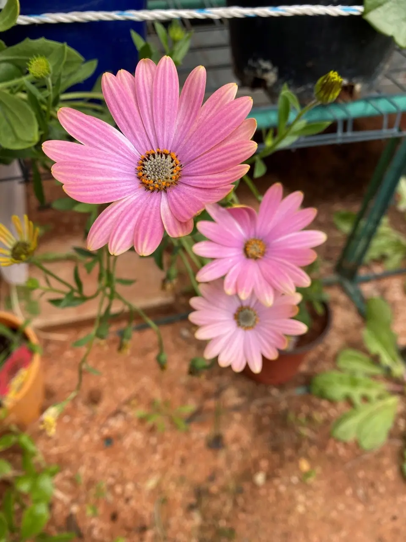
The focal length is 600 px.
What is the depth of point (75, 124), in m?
0.191
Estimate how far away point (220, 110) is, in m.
0.190
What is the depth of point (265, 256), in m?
0.248
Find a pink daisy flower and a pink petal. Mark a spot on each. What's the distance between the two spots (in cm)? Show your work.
Pink daisy flower: at (153, 154), depth ≈ 20.7 cm
Pink petal: at (165, 100), depth ≈ 19.7 cm
Difference across the image ≈ 1.6 cm
Depth difference = 20.7 - 19.7 = 1.0 cm
Straight-line distance = sqrt(difference across the image^2 + depth difference^2) = sqrt(1.6^2 + 1.0^2) = 1.9 cm
